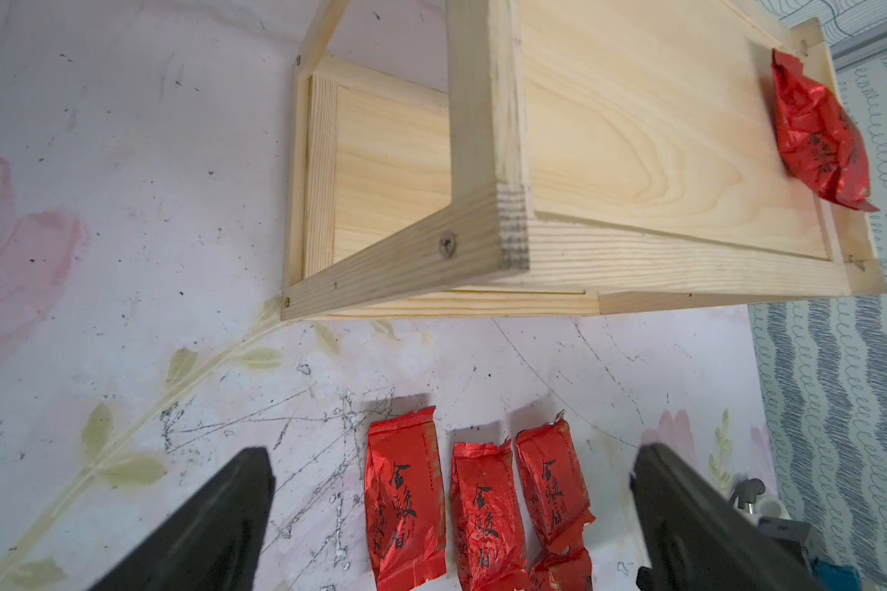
### Is the red tea bag seen at <405, 484> at a distance of less than 0.5 m from the tips of the gripper fingers?
A: No B: Yes
B

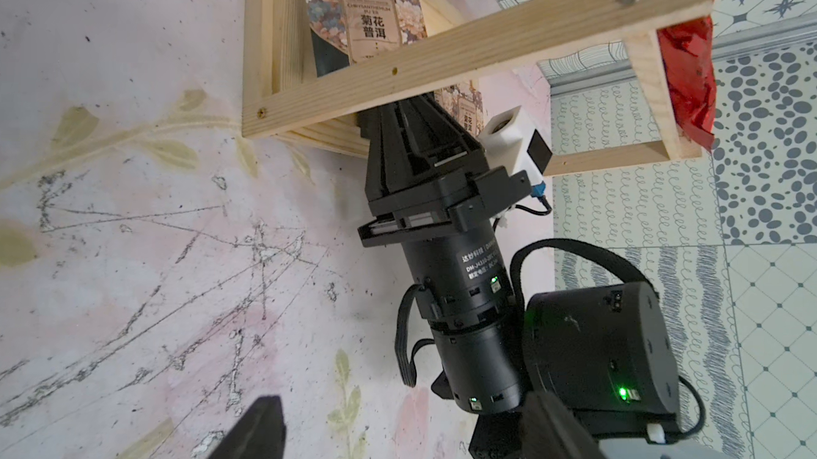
### Is the red bag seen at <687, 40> at a distance of less than 0.6 m from the tips of the gripper fingers?
A: No B: Yes
B

